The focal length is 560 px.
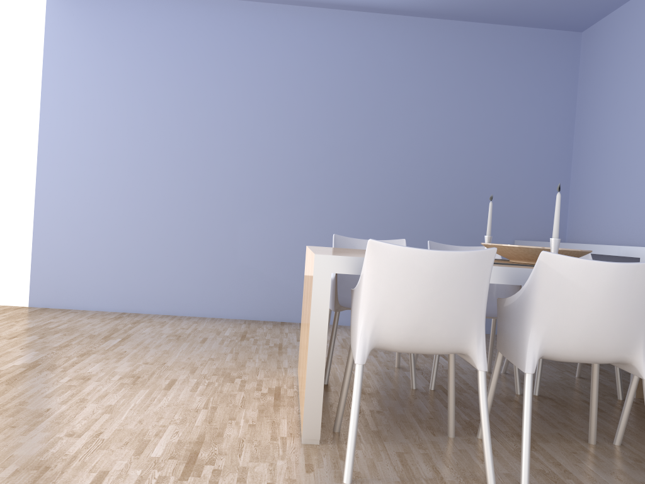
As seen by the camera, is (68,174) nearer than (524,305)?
No

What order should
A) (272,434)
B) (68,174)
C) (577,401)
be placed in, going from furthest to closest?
1. (68,174)
2. (577,401)
3. (272,434)

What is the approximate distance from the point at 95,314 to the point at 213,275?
0.99m

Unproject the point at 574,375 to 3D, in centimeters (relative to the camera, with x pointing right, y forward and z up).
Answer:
(160, 356, -85)

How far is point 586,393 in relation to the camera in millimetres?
3129

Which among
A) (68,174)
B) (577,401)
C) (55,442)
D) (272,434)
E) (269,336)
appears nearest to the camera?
(55,442)

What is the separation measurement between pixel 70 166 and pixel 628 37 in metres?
4.52

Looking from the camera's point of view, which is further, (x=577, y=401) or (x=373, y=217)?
(x=373, y=217)

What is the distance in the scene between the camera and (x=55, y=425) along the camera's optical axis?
2120 mm

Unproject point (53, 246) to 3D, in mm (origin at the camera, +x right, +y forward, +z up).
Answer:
(-2249, 4675, -34)

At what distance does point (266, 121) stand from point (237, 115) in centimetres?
25

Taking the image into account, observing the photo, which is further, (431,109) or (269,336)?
(431,109)

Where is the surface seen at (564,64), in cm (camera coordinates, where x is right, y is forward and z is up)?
(212, 490, 155)

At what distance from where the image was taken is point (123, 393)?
256 centimetres

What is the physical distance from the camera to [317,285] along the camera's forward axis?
2.10 m

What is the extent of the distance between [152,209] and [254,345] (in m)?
1.65

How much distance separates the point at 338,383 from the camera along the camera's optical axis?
2.98 meters

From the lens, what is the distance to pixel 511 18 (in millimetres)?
4704

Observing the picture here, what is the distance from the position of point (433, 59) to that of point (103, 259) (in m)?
3.29

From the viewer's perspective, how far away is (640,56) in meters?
4.04

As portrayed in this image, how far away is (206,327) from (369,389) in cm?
181

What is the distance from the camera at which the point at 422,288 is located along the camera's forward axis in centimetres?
184

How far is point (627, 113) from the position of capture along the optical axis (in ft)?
13.6
